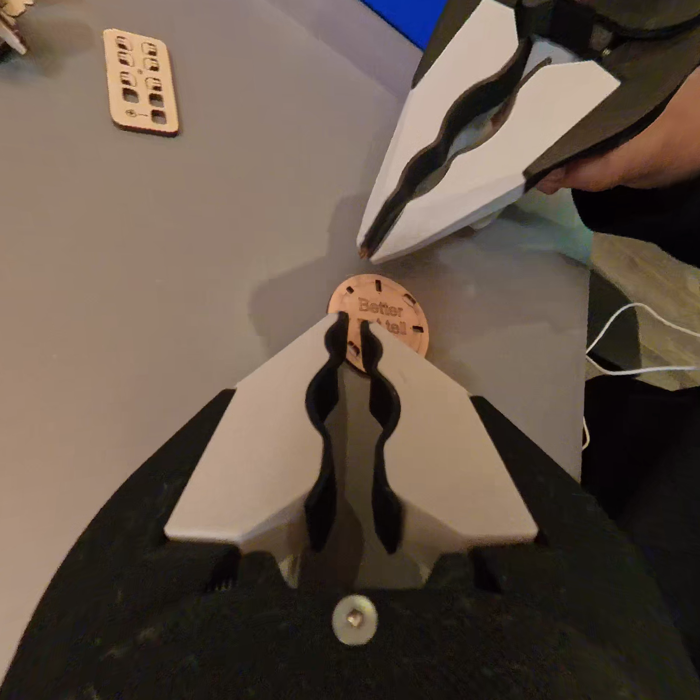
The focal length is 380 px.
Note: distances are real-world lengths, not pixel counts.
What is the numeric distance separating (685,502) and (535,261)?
6.18 inches

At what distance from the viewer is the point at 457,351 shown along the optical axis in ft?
0.648

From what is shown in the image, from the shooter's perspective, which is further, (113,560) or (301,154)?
(301,154)

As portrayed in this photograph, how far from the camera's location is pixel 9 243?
134 millimetres

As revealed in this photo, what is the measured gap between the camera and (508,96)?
15.3 centimetres

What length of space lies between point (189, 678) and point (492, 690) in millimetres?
35

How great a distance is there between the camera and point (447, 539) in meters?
0.064

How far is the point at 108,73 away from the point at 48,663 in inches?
8.19

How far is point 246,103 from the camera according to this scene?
0.199 meters

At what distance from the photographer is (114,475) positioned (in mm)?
122

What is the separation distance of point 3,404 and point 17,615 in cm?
5.8

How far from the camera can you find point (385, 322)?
0.600 feet

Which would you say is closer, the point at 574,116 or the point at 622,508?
the point at 574,116

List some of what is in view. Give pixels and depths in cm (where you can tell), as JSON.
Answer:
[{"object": "small round wooden disc", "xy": [391, 303], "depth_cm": 18.9}, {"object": "white cable", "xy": [665, 368]}, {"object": "grey table", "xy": [153, 249], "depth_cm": 15.3}]

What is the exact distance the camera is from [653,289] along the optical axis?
1.799m

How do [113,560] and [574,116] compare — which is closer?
[113,560]

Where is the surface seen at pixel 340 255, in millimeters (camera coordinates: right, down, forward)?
(-4, -46, 189)

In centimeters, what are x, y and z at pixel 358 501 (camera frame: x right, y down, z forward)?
(0.4, 6.0, 15.0)
